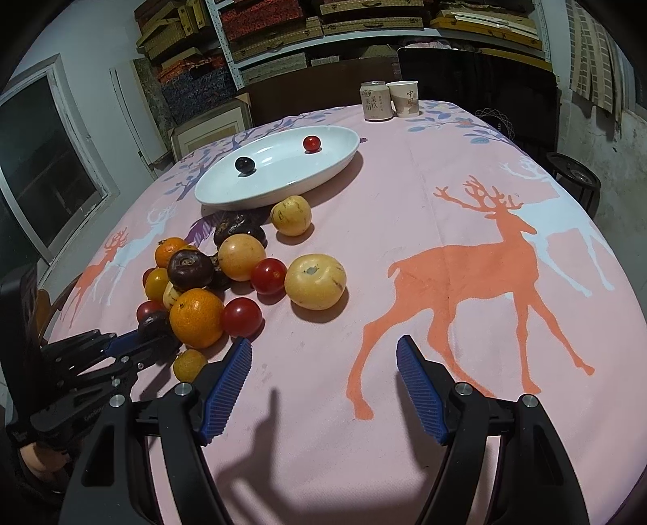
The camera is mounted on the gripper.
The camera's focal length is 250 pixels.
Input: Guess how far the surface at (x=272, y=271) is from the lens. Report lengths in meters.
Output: Approximately 0.187 m
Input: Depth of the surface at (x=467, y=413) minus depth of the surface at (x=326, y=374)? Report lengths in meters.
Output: Approximately -0.087 m
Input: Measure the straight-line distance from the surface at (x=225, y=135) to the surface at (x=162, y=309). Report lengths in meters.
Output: Approximately 1.444 m
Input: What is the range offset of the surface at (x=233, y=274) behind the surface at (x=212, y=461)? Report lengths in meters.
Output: Approximately 0.082 m
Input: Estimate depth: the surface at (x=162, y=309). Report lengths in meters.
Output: Approximately 0.204 m
